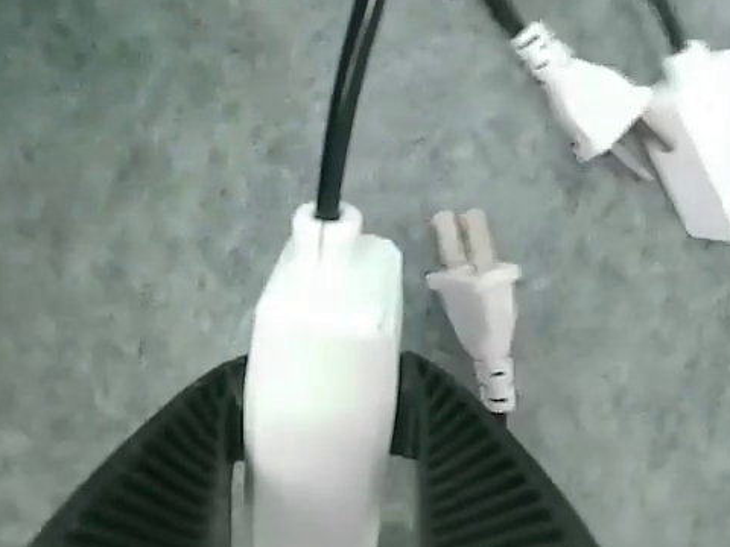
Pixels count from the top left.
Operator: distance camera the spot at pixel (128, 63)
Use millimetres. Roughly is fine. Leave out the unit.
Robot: 155
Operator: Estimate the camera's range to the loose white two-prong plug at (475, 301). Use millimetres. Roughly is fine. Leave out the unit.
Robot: 172
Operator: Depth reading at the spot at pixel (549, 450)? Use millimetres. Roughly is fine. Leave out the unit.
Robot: 203
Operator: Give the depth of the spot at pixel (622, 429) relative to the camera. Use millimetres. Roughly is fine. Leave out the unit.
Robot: 214
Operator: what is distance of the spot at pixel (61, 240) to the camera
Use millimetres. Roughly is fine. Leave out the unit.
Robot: 151
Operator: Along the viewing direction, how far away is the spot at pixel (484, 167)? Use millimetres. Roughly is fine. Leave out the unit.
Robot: 192
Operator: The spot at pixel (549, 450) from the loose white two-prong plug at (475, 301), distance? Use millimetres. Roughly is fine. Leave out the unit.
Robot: 61
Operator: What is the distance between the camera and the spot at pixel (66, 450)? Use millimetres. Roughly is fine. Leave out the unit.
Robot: 154
